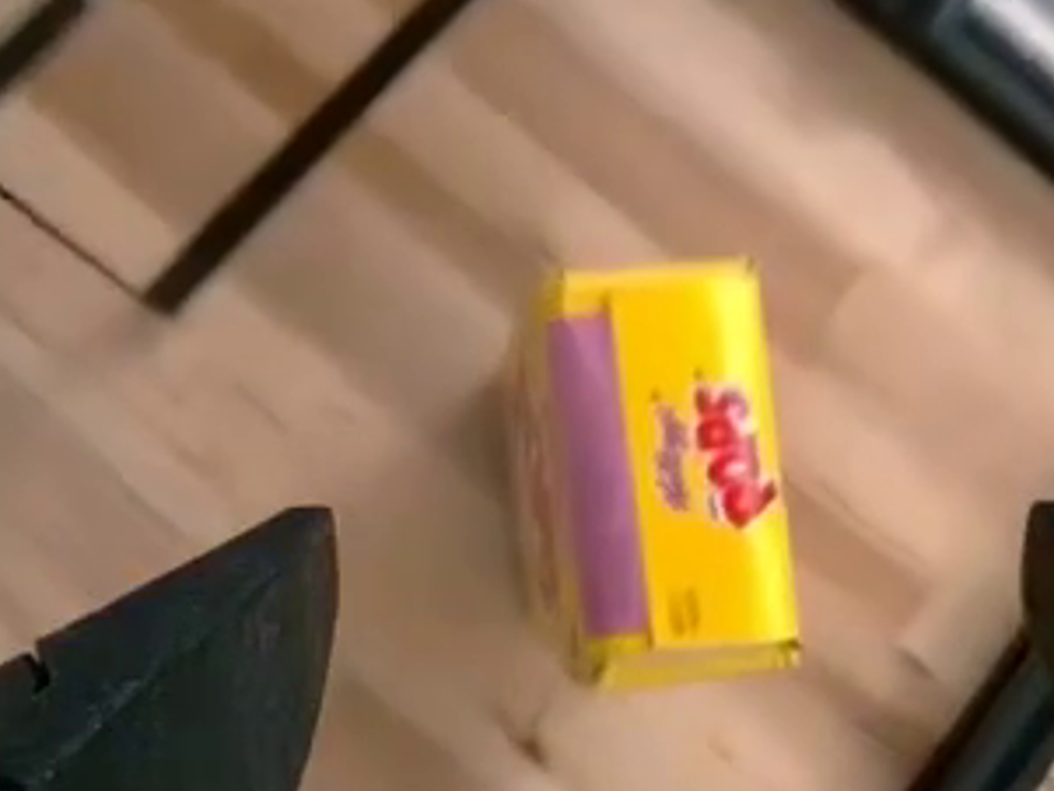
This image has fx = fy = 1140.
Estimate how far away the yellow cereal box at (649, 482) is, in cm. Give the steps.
True size ≈ 7.1 cm
Edge pixels: (630, 271), (668, 679)
Apparent size = √((668 − 630)² + (679 − 271)²) = 410 px
Distance = focal length × true size ÷ apparent size = 1140 × 7.1 ÷ 410 = 19.7 cm
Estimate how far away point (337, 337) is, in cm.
31.7
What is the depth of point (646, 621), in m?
0.191
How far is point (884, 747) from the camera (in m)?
0.321
